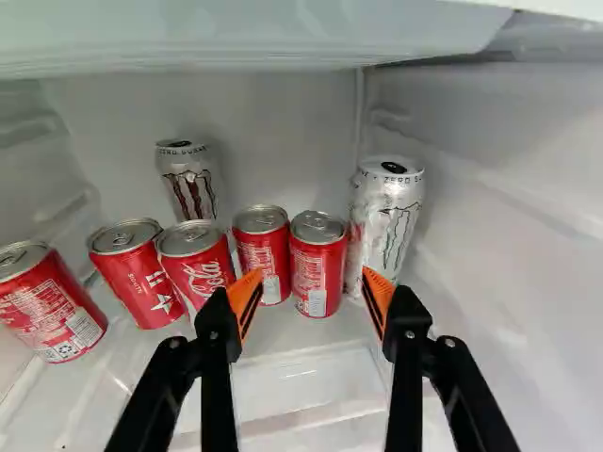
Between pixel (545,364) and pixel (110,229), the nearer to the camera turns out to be pixel (545,364).
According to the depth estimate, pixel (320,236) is 7.8 inches from the camera.
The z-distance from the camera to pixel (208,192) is 10.4 inches.
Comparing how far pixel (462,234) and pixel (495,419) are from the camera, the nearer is pixel (495,419).
